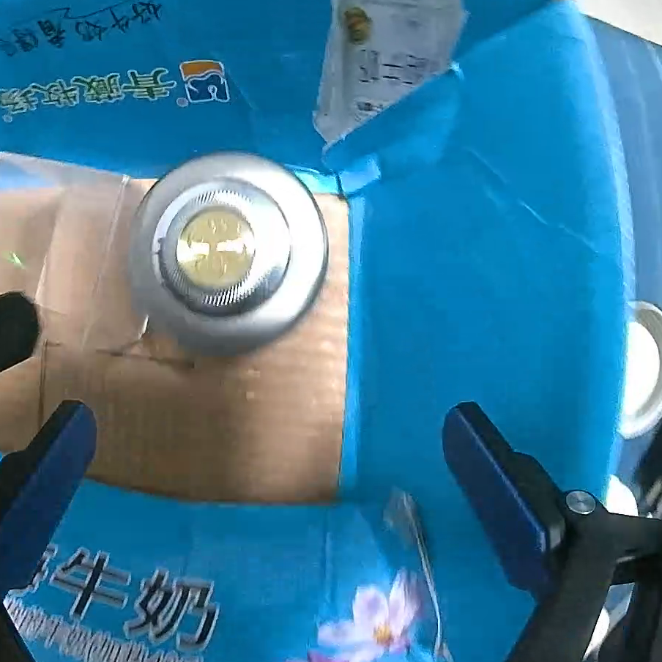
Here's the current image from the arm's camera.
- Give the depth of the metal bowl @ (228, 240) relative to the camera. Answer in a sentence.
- It's roughly 14.2 centimeters from the lens.
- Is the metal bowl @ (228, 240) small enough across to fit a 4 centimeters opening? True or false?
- False
